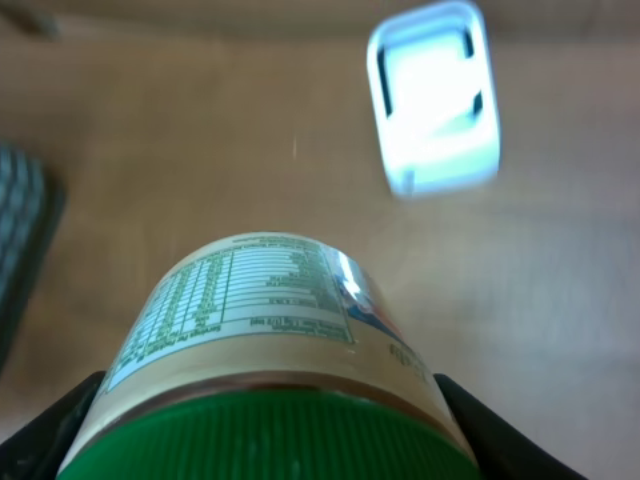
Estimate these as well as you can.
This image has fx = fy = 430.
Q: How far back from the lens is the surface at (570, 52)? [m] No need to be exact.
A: Approximately 0.40 metres.
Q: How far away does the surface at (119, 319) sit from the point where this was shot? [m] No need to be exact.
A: Looks like 0.48 metres.
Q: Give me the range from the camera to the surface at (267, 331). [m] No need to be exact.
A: Close to 0.07 metres.
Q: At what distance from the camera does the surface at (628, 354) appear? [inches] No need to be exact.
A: Looks like 13 inches.
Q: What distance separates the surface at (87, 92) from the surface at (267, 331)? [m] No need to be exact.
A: About 0.65 metres, straight-line.
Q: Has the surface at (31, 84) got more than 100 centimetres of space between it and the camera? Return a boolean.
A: False
